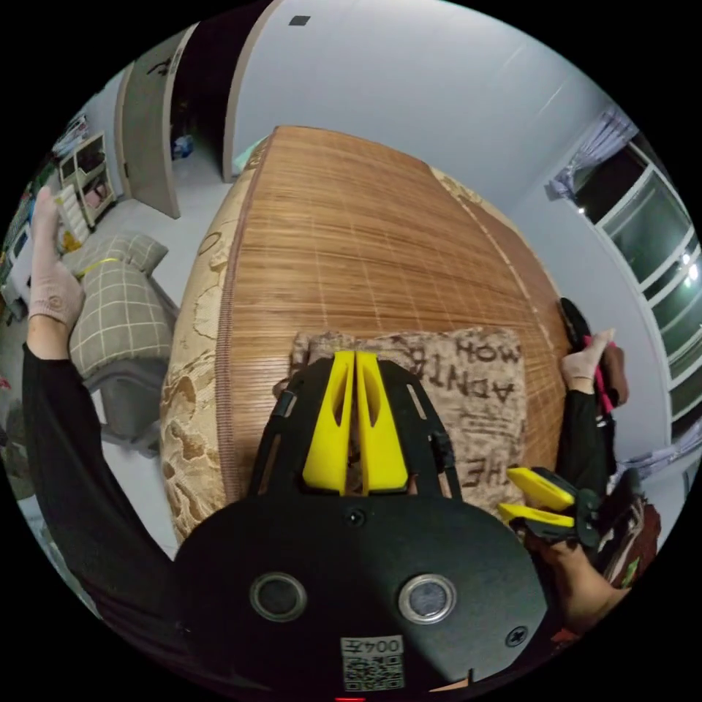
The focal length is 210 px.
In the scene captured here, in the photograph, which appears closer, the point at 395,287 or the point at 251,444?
the point at 251,444

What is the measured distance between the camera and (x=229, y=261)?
10.48 inches

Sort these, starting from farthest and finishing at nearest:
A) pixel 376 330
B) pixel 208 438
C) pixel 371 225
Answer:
pixel 371 225 > pixel 376 330 > pixel 208 438

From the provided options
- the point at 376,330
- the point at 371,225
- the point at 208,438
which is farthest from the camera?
the point at 371,225

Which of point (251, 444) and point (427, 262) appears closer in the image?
point (251, 444)

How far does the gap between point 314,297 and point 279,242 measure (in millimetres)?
132

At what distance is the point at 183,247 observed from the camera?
3.203 ft

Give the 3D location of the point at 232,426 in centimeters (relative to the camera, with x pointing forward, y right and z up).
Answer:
(19.4, -13.1, -7.6)

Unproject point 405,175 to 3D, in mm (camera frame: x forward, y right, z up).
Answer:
(727, 245, 854)

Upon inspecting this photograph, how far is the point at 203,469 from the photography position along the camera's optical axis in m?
0.17

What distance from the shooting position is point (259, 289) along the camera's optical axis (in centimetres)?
26.5

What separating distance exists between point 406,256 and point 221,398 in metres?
0.44

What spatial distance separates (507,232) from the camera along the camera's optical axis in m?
1.02

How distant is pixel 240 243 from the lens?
0.935ft

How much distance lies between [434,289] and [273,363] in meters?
0.35

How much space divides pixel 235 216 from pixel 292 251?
16.2cm

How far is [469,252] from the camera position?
1.854ft

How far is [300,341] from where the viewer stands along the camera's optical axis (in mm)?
246

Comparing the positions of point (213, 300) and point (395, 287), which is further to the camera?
point (395, 287)

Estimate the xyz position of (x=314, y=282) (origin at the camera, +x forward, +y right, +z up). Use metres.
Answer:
(0.302, -0.061, 0.114)

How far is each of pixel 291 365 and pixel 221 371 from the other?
0.277 ft

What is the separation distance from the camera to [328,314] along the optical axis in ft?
0.95

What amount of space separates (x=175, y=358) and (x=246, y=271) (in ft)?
0.53
